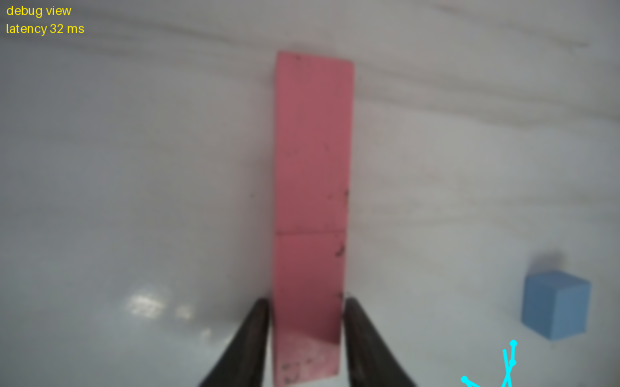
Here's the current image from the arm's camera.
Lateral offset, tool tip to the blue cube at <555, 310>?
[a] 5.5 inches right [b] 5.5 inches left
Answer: a
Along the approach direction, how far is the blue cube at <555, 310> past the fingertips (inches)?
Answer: 0.7 inches
